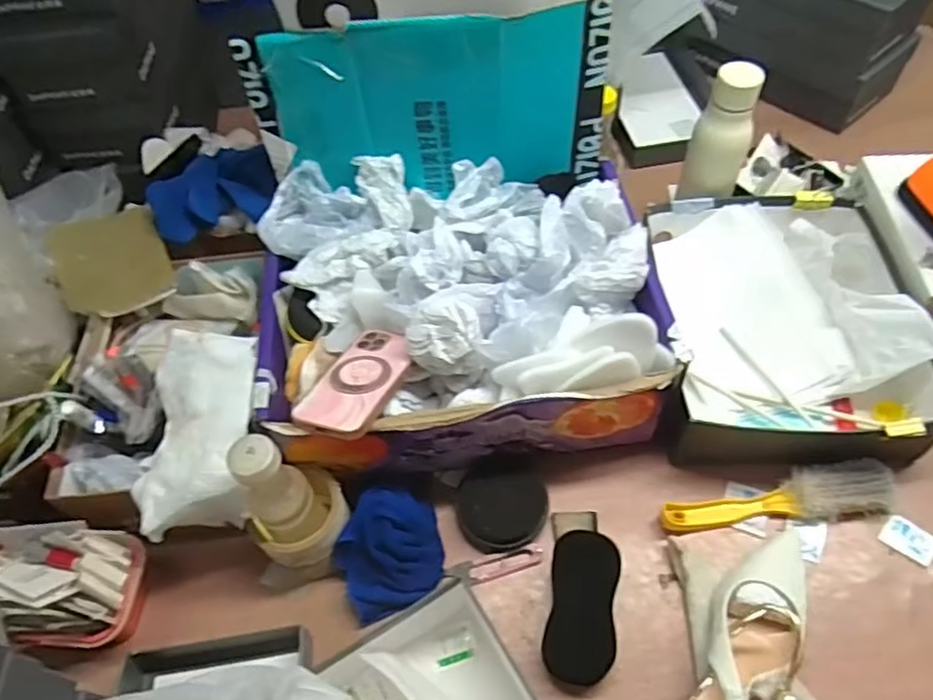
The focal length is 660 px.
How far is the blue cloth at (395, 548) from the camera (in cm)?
63.8
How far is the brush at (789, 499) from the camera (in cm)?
65.6
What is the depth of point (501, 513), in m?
0.656
